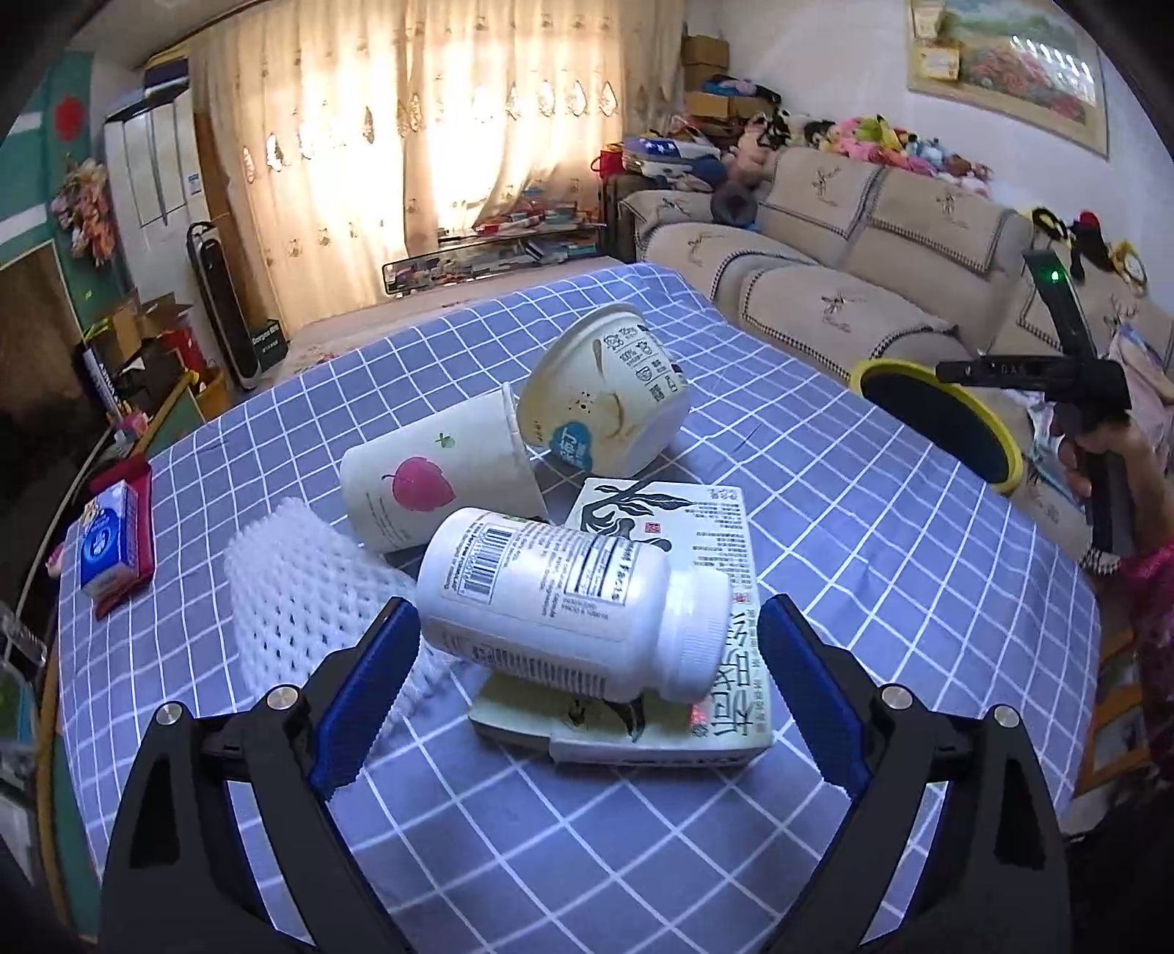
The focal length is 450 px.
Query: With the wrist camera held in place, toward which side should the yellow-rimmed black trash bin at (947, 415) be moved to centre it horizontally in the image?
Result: left
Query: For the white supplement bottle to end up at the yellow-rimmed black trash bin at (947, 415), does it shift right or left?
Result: right
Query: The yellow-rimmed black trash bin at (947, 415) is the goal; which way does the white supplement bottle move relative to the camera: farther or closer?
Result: farther
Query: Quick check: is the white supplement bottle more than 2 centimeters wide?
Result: yes
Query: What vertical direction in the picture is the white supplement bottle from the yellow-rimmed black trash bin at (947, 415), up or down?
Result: down
